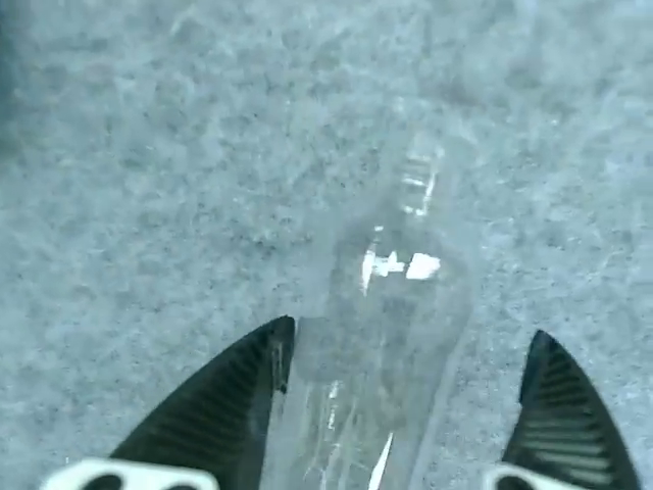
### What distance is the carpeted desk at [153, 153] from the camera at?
12 centimeters.

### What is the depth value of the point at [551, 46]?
11 centimeters.

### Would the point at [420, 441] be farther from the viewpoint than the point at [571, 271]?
Yes.

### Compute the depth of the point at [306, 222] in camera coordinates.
13 centimeters.

